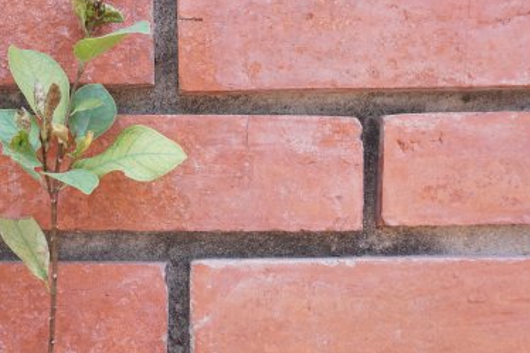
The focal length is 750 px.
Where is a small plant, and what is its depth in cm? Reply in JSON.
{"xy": [70, 138], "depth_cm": 40.4}
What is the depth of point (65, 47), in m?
0.44
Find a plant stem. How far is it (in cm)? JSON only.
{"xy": [53, 309], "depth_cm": 41.3}
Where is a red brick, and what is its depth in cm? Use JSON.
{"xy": [207, 177], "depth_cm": 44.0}
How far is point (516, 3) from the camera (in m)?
0.44
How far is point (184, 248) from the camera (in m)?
0.45
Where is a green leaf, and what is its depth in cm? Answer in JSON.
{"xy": [136, 155], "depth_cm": 40.0}
